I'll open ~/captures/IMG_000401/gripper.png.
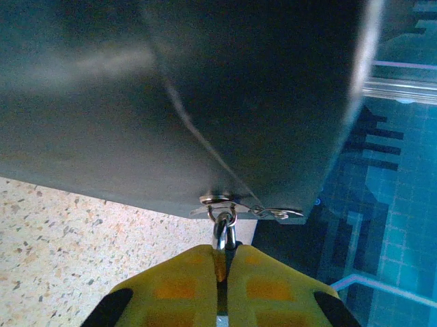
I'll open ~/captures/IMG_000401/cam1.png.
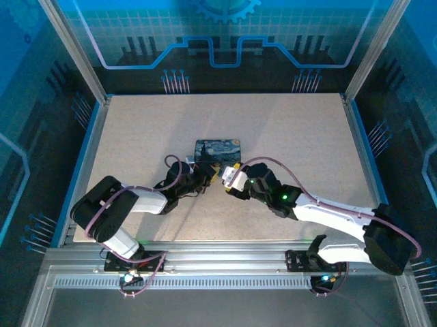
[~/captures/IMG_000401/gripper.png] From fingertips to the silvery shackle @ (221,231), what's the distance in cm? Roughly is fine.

about 2 cm

